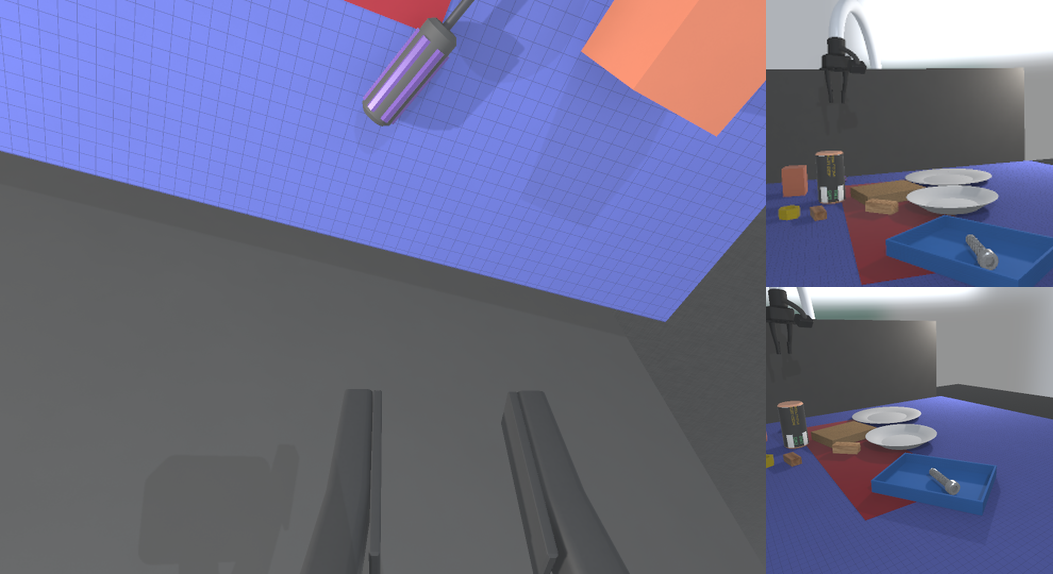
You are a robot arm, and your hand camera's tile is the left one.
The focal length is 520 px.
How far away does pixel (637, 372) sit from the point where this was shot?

46.6 cm

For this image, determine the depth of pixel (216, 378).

31.4 cm

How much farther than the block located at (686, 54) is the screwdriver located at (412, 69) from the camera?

4.9 cm

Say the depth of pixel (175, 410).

28.8 cm

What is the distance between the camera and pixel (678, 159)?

35.7 cm

